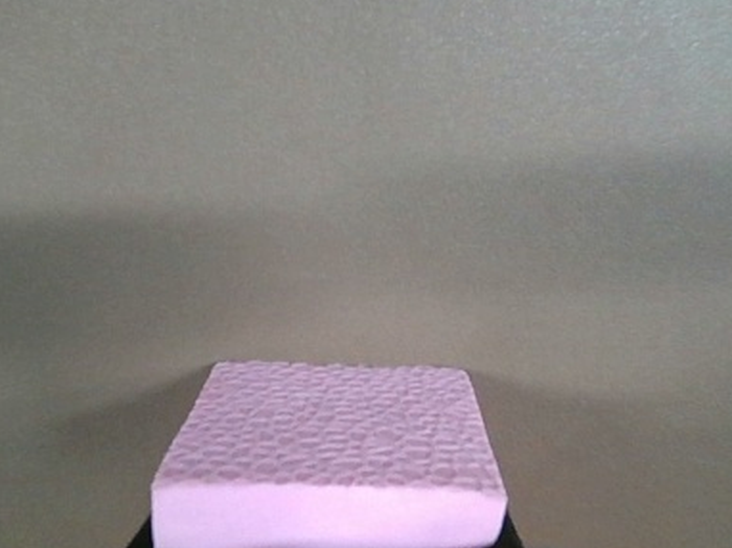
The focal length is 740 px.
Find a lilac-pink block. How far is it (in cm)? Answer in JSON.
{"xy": [330, 501], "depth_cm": 11.9}
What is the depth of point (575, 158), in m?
0.173
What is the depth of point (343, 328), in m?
0.179
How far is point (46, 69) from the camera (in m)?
0.166
